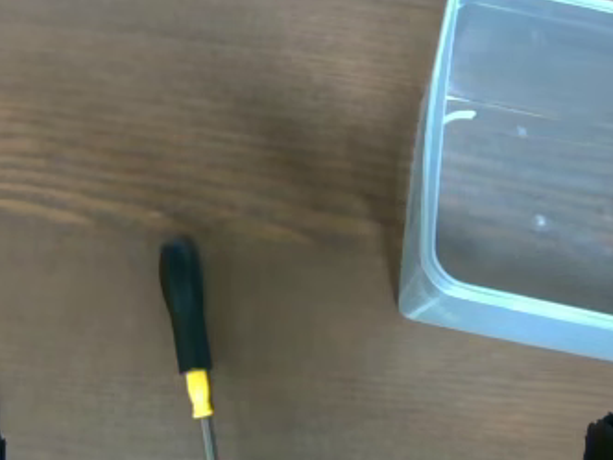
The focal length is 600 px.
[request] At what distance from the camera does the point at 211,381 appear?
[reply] ~0.332m.
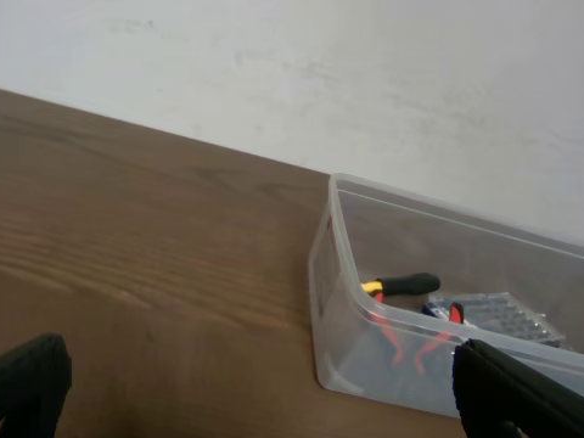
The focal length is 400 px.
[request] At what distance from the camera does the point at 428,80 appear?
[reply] ~0.561m.
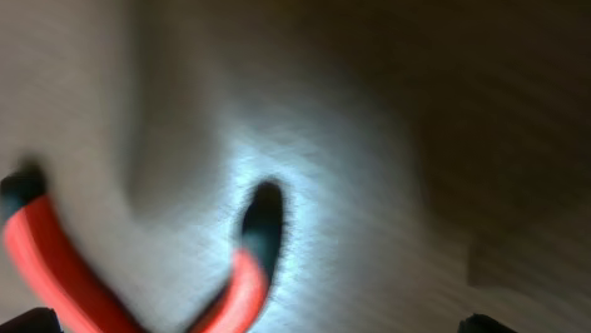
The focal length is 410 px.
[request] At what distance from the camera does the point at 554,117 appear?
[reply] ~0.093m.
